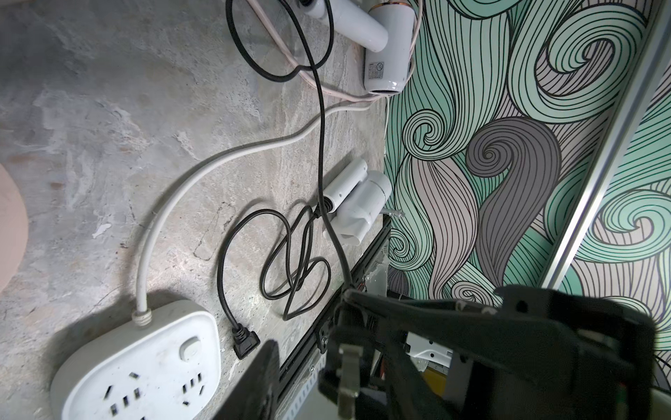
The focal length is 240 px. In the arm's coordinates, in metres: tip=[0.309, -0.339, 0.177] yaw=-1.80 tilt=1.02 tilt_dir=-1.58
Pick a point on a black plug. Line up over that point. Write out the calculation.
Black plug: at (345, 357)
Spot straight below the gripper: (154, 255)
Error right in the picture ≈ 0.000 m
Error up in the picture ≈ -0.002 m
Picture right, in the arm's axes = (cos(yaw), sin(yaw)) = (cos(-1.80), sin(-1.80)) = (-0.227, -0.974)
Picture up, in the arm's axes = (-sin(yaw), cos(yaw)) = (0.974, -0.227)
Move = error right × picture right + error up × picture up = 0.000 × (-0.227, -0.974) + (-0.002) × (0.974, -0.227) = (-0.002, 0.000) m
New position = tip + move = (0.309, -0.339) + (-0.002, 0.000) = (0.307, -0.339) m
Length of the move = √((-0.002)² + 0.000²) = 0.002 m
Lined up before the move (within 0.02 m)? 0.002 < 0.02, so yes
